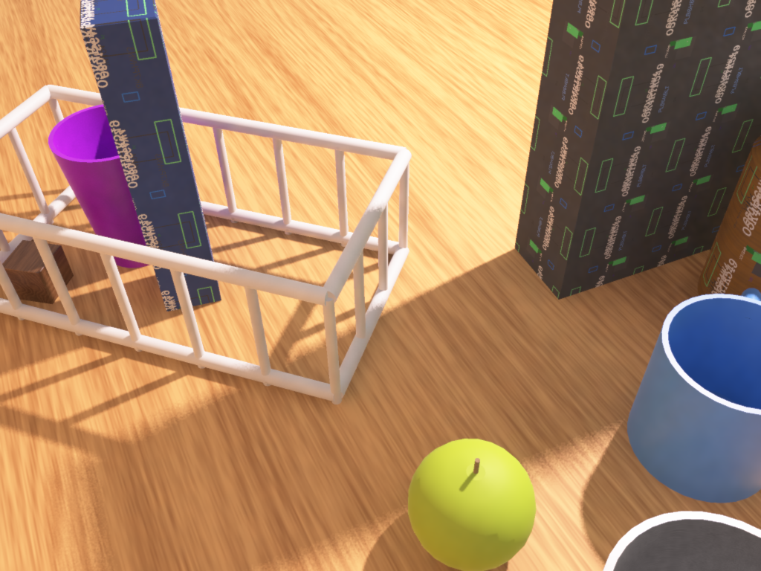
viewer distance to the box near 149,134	42.0 cm
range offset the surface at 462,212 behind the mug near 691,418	21.9 cm
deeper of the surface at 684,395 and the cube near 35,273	The cube near 35,273
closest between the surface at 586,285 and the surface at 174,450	The surface at 174,450
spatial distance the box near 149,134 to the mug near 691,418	33.2 cm
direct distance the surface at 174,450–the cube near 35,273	16.9 cm
